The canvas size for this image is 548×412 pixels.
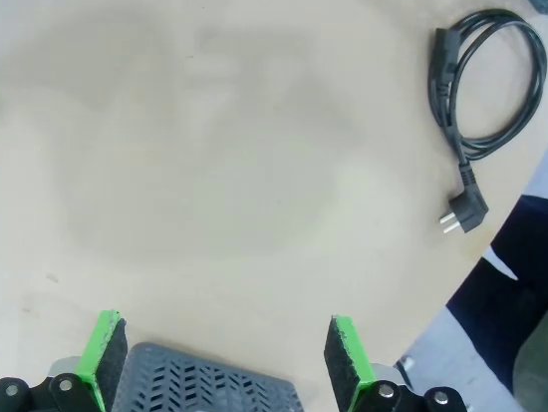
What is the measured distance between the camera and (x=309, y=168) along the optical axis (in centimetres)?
29.5

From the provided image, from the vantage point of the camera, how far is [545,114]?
0.321 m

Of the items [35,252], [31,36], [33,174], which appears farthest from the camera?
[35,252]

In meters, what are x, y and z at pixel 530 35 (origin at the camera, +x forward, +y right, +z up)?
(0.265, 0.255, 0.171)

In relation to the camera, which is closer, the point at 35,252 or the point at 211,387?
the point at 35,252

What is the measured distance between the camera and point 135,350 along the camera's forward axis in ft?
1.063

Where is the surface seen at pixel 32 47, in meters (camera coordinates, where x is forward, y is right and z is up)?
(0.214, -0.182, 0.124)

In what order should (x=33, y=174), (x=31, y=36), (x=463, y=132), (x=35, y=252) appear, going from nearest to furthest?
(x=31, y=36)
(x=33, y=174)
(x=35, y=252)
(x=463, y=132)

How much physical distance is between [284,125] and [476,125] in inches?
7.57

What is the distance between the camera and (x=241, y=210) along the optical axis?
0.298 m

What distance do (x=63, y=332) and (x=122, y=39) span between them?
0.934ft

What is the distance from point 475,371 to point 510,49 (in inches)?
94.99

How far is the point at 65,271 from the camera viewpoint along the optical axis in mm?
288

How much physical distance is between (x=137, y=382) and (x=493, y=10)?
0.477 meters

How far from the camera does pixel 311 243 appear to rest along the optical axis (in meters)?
0.323

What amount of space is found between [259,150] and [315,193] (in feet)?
0.200

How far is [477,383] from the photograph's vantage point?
207.8 centimetres

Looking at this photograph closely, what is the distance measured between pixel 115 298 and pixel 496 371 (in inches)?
28.05

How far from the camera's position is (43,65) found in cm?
22.2

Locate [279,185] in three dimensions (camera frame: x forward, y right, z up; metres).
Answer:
(0.296, 0.005, 0.017)

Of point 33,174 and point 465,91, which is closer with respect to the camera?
point 33,174

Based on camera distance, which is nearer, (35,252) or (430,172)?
(35,252)

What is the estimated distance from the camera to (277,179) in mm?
294
